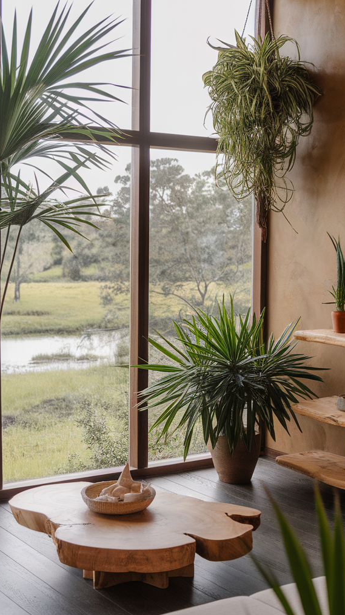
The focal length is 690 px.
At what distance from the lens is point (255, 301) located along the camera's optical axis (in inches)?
190

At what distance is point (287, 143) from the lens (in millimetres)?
4451

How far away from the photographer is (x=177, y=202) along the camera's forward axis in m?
4.38

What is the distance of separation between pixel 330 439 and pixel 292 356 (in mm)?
591

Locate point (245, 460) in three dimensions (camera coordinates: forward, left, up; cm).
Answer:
(407, -43, -91)

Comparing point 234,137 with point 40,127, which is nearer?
point 40,127

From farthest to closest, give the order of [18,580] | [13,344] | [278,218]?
[278,218], [13,344], [18,580]

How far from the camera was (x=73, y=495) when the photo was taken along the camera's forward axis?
3077 mm

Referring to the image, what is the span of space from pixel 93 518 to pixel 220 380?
1356 mm

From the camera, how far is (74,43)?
3.30 metres

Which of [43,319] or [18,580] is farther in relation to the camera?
[43,319]

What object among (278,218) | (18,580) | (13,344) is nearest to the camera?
(18,580)

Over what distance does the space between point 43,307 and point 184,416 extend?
1016mm

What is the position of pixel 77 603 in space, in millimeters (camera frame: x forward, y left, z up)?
(2648, 365, -1144)

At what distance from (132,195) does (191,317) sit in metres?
0.85

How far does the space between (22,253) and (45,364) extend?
2.12 ft

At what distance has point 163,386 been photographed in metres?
3.97

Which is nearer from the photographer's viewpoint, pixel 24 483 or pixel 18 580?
pixel 18 580

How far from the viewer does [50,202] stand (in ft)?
11.9

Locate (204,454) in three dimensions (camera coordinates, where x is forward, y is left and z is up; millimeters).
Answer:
(4621, -213, -992)

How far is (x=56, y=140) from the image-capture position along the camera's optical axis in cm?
364

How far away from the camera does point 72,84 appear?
334cm

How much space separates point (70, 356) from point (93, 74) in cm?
164
